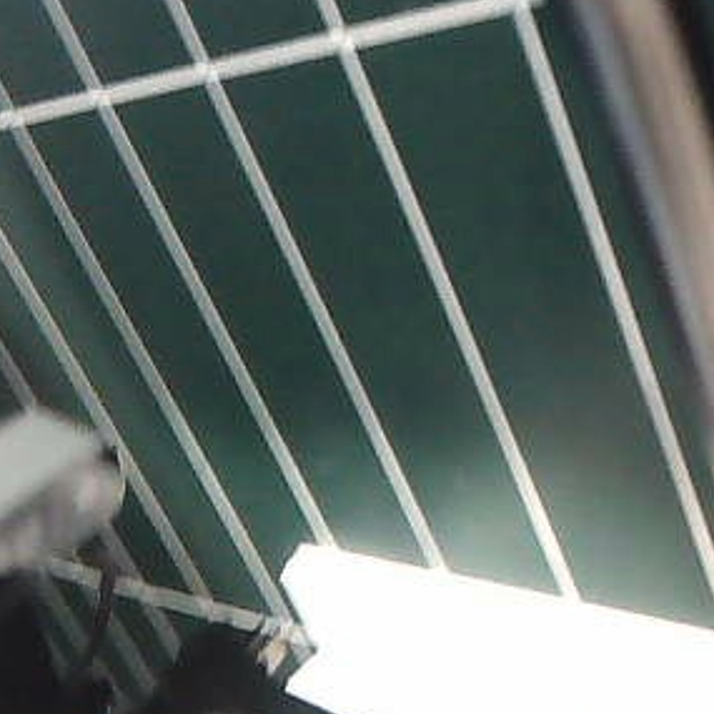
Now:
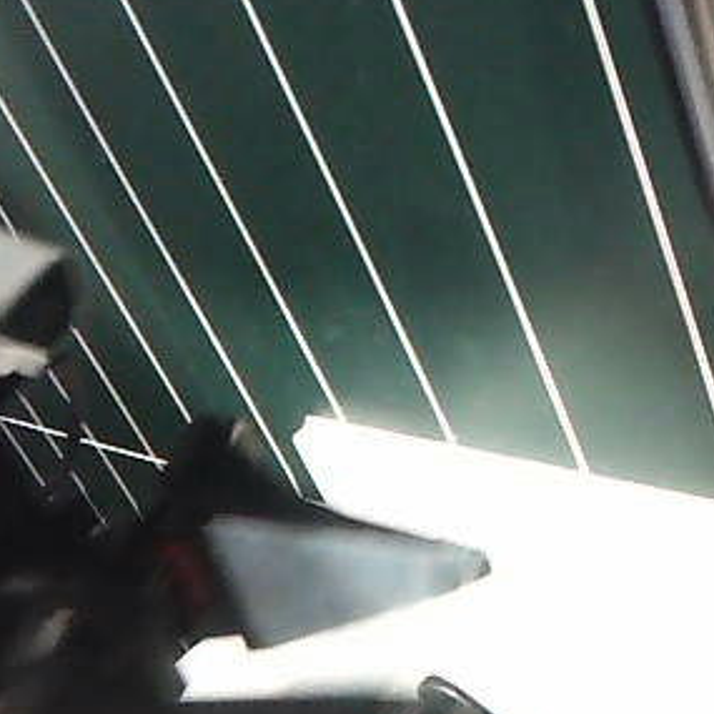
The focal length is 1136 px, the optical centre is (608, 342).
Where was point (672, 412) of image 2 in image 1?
[658, 541]
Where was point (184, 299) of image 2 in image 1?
[180, 432]
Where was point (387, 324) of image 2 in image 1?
[377, 457]
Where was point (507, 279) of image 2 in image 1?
[496, 411]
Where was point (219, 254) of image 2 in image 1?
[216, 389]
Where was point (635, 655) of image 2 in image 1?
out of view
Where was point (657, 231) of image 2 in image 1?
[644, 374]
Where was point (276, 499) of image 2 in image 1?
moved
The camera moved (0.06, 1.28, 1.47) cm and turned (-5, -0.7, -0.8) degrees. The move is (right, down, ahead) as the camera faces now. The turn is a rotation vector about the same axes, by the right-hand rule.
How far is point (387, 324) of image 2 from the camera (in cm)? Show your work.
Match in image 1: (377, 457)
Lens distortion: small
With the camera's turn undone = (377, 457) rotated by (5, 0.7, 0.8) degrees = (392, 354)
Parallax in y = 354 - 324 = 30 px
Pixels from centre = 354 - 342 = 12 px
Depth = (focal length * move down - pixels from centre * move ahead) / parallax = (1136 * 1.28 - 12 * 1.47) / 30 = (1454.08 - 17.64) / 30 = 1436.44 / 30 = 47.9 cm
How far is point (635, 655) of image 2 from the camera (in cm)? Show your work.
Match in image 1: out of view, so can't triangulate
Depth ~ 44.0 cm
